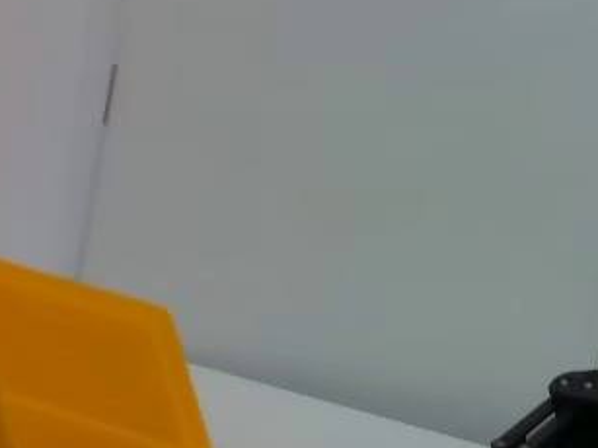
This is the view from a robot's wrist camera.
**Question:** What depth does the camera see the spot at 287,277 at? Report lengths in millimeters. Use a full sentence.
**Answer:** The camera sees the spot at 287,277 at a depth of 884 millimeters.

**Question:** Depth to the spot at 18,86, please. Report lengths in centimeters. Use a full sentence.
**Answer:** Seen from the camera, the spot at 18,86 lies at a depth of 76.4 centimeters.

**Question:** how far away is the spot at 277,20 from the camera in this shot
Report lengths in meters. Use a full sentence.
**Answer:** The distance between the lens and the spot at 277,20 is 0.852 meters.

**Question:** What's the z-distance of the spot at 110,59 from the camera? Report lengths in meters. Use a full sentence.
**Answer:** The depth of the spot at 110,59 is 0.874 meters.

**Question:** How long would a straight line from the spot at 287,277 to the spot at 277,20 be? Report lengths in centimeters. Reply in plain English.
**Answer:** Straight-line distance, the spot at 287,277 to the spot at 277,20: 18.7 centimeters.

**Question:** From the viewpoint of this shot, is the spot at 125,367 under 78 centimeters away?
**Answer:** Yes

